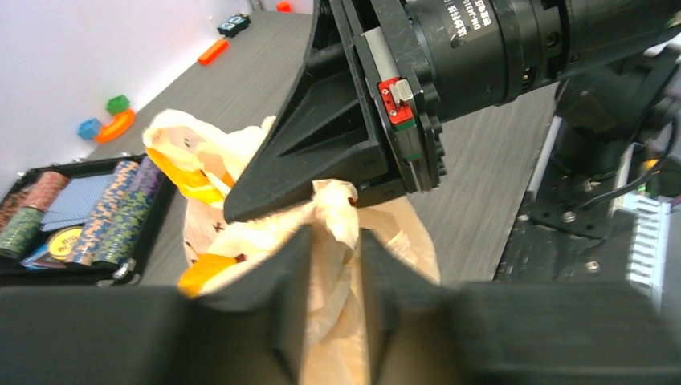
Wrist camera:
- the spot at pixel (598, 109)/the spot at pixel (22, 131) closer to camera: The spot at pixel (598, 109).
- the spot at pixel (374, 68) depth value: 5.1 inches.
- the spot at pixel (210, 44) behind the spot at pixel (335, 179) (depth): 26.0 inches.
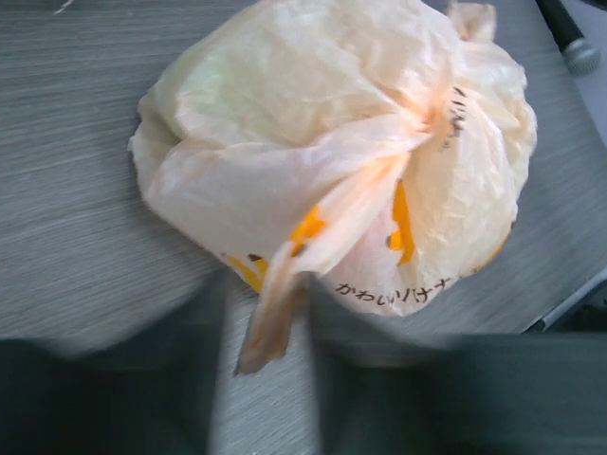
- the spot at pixel (268, 431)/the spot at pixel (419, 20) closer to camera: The spot at pixel (419, 20).
- the spot at pixel (179, 21) depth value: 12.2 inches.
- the spot at pixel (141, 215) behind the spot at pixel (219, 229) (depth): 2.2 inches.
